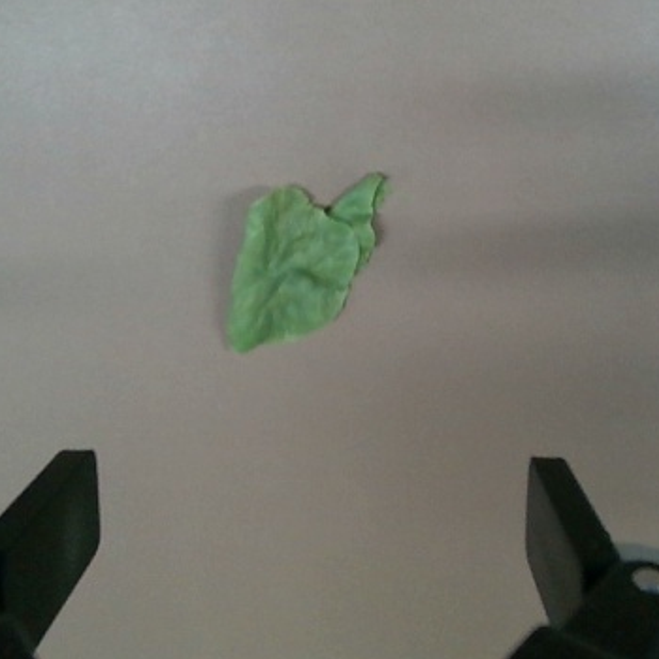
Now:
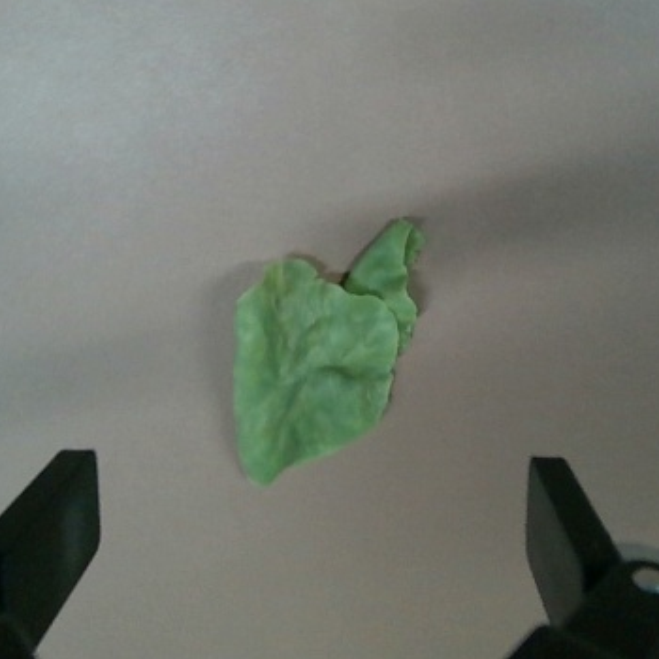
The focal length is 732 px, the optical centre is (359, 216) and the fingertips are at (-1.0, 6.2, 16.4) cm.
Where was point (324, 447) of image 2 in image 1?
[289, 334]
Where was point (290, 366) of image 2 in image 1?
[277, 263]
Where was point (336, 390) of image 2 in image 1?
[306, 290]
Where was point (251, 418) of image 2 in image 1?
[242, 297]
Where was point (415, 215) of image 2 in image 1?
[385, 172]
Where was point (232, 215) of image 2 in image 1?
[255, 148]
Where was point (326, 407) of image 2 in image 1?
[297, 301]
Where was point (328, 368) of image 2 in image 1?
[304, 272]
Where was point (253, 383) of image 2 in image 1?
[249, 269]
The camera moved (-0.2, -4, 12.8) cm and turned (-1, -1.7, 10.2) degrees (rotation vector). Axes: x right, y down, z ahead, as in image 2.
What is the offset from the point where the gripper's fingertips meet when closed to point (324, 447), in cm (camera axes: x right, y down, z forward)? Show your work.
Match in image 1: (289, 334)
Lens distortion: small
Without the rotation = (289, 334) rotated by (1, 1.7, -10.2) degrees = (332, 329)
Shift in y = 329 − 447 = -118 px
Pixels from centre = 329 − 216 = 113 px
Depth = (focal length × move down − pixels from centre × move ahead) ÷ shift = (732 × (-4) − 113 × 12.8) ÷ (-118) = (-2928 − 1446.4) ÷ (-118) = -4374.4 ÷ (-118) = 37.1 cm
Right of the camera = (x − centre x) × depth ÷ focal length = (324 − 359) × 37.1 ÷ 732 = -1.8 cm
Down from the camera = (y − centre y) × depth ÷ focal length = (447 − 216) × 37.1 ÷ 732 = 11.7 cm
From the fingertips = (right, down, depth) − fingertips = (-1.8, 11.7, 37.1) − (-1.0, 6.2, 16.4) = (-0.8, 5.5, 20.7) cm
Between the fingers? no
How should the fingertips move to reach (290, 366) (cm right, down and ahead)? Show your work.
Match in image 1: (277, 263)
Lens distortion: small
Without the rotation = (277, 263) rotated by (1, 1.7, -10.2) degrees = (307, 262)
Shift in y = 262 − 366 = -104 px
Pixels from centre = 262 − 216 = 46 px
Depth = (focal length × move down − pixels from centre × move ahead) ÷ shift = (732 × (-4) − 46 × 12.8) ÷ (-104) = (-2928 − 588.8) ÷ (-104) = -3516.8 ÷ (-104) = 33.8 cm
Right of the camera = (x − centre x) × depth ÷ focal length = (290 − 359) × 33.8 ÷ 732 = -3.2 cm
Down from the camera = (y − centre y) × depth ÷ focal length = (366 − 216) × 33.8 ÷ 732 = 6.9 cm
From the fingertips = (right, down, depth) − fingertips = (-3.2, 6.9, 33.8) − (-1.0, 6.2, 16.4) = (-2.2, 0.7, 17.4) cm
Between the fingers? no
